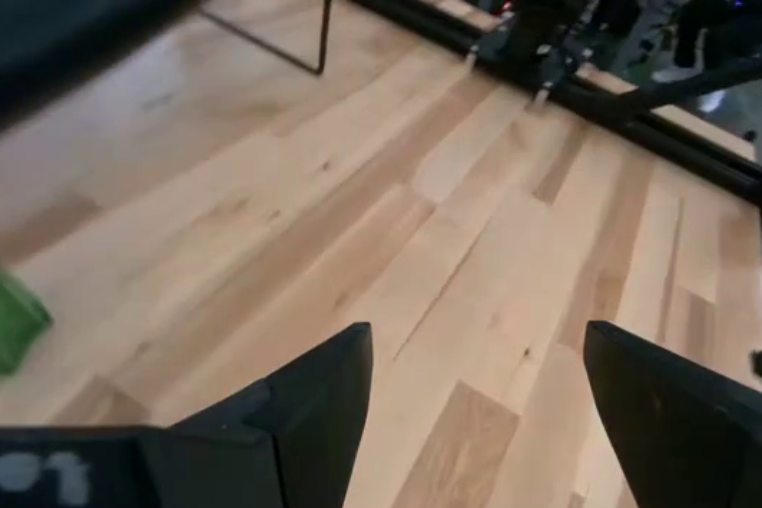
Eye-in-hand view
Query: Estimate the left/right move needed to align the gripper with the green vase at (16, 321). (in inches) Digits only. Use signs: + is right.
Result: -9.1
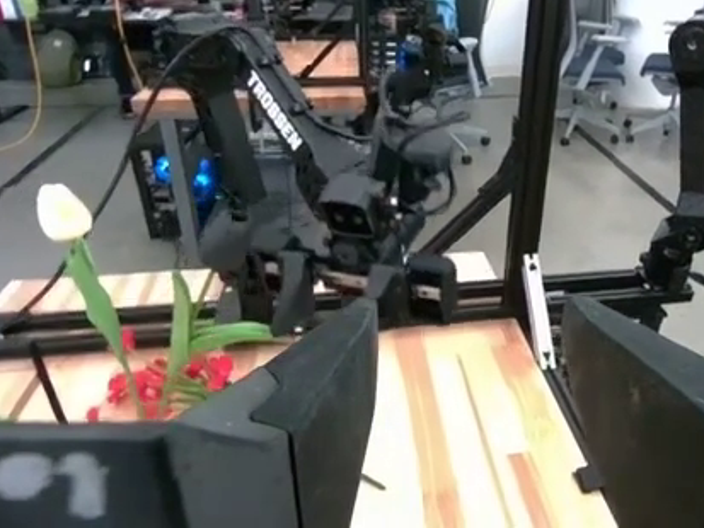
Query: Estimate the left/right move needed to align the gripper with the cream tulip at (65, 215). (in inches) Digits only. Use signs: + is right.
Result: -11.4
